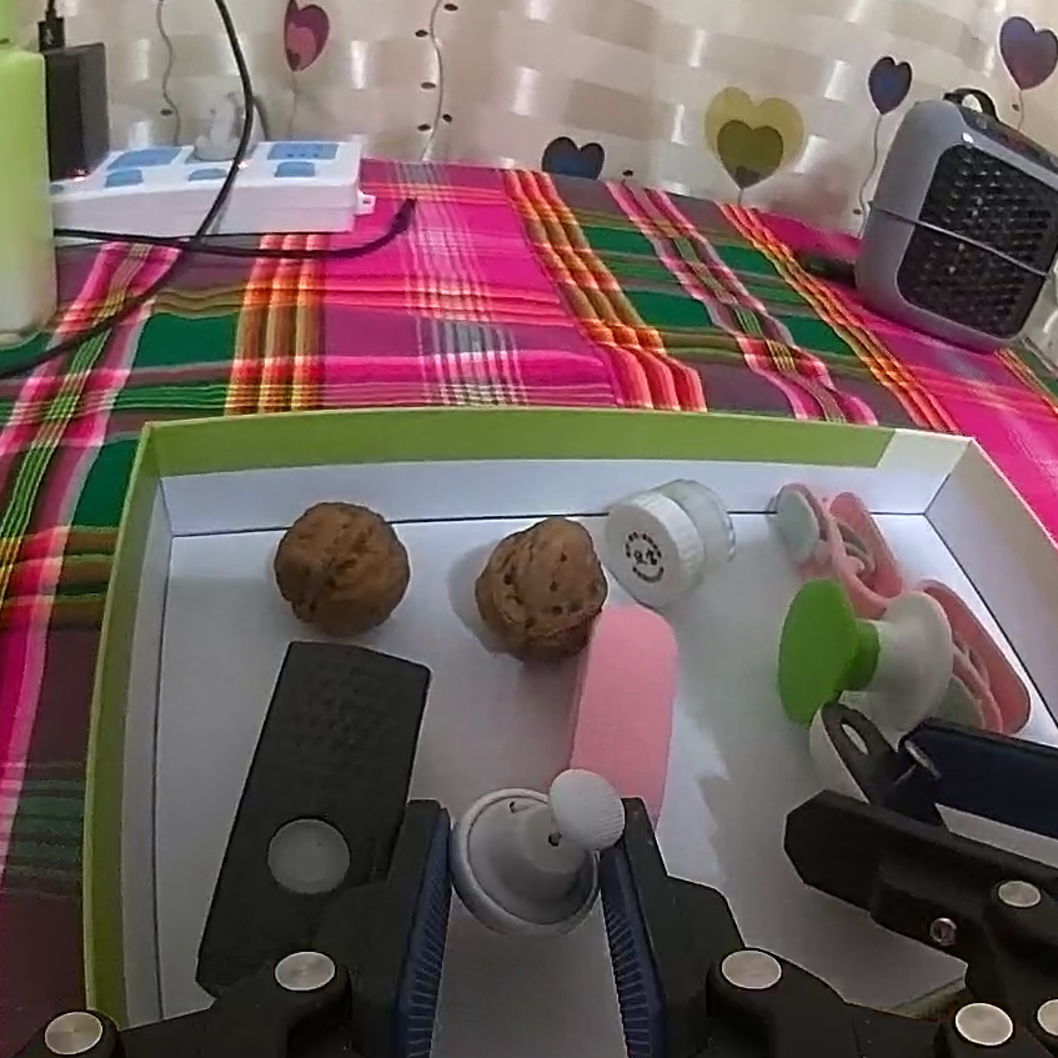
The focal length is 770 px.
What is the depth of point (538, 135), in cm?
40.4
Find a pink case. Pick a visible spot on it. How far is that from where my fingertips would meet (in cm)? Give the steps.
Where the fingertips would meet: pixel (521, 827), depth ≈ 13.1 cm
Pink case: pixel (623, 693), depth ≈ 14.1 cm
Ahead = object depth − fingertip depth = 14.1 − 13.1 = 1.0 cm
Right of the fingertips ≈ 1.9 cm
Down from the fingertips ≈ -2.2 cm
Distance = √(ahead² + right² + down²) = √(1.0² + 1.9² + (-2.2)²) = 3.1 cm
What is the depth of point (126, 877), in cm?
10.4
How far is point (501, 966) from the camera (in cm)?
12.7
